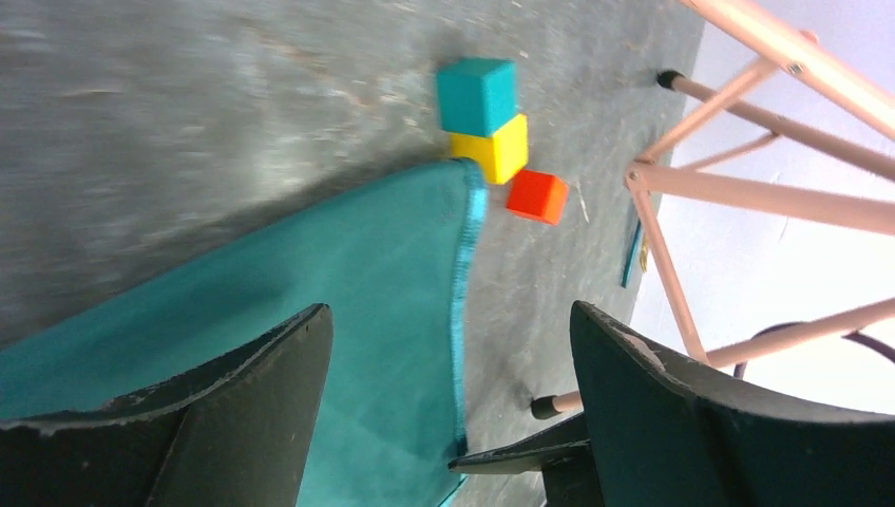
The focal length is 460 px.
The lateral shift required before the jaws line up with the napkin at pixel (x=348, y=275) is 3.8 centimeters to the left.
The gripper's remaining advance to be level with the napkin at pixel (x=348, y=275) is 2.5 centimeters.
